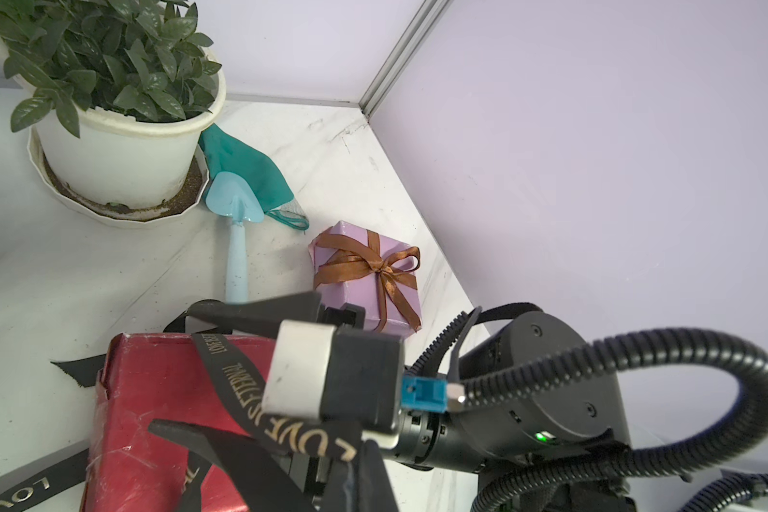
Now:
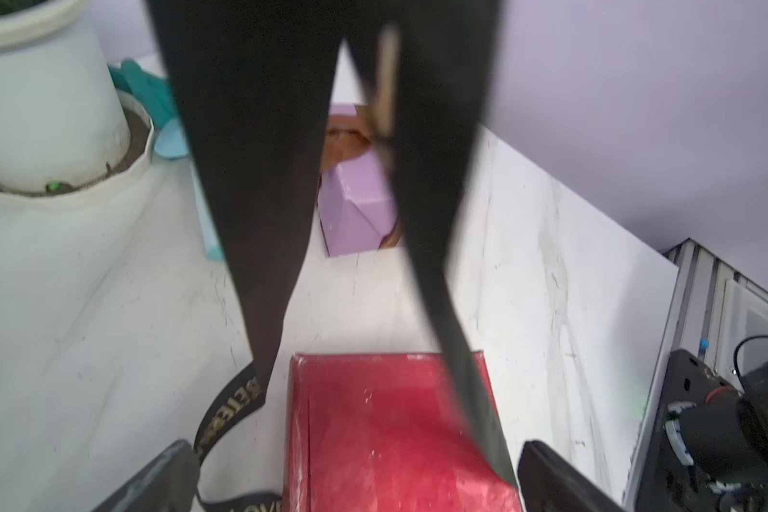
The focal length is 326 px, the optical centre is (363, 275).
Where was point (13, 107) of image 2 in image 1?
[132, 162]
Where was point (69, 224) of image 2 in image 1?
[117, 240]
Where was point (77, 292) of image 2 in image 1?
[112, 307]
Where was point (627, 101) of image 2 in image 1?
[538, 290]
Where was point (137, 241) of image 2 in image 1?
[170, 274]
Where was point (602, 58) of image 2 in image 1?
[532, 256]
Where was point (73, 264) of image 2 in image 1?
[113, 280]
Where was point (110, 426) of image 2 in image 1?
hidden
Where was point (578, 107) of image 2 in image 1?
[510, 276]
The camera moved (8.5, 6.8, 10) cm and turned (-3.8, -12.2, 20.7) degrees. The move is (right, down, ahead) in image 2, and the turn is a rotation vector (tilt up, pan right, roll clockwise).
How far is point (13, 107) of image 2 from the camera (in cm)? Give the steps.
Same point in image 1: (132, 162)
Lens distortion: small, but non-square pixels can throw off triangulation
Depth by eye ≈ 23.8 cm
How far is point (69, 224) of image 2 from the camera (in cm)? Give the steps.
Same point in image 1: (117, 240)
Lens distortion: small
Corrected for the turn = (117, 240) rotated by (3.8, 12.2, -20.7) degrees = (210, 291)
Disparity in x = 210 - 69 = 141 px
Pixels from centre = 210 - 363 = -153 px
Depth = (focal length · move right - pixels from centre · move ahead) / disparity = (326 · 8.5 - (-153) · 10) / 141 = (2771 - (-1530)) / 141 = 4301 / 141 = 30.5 cm
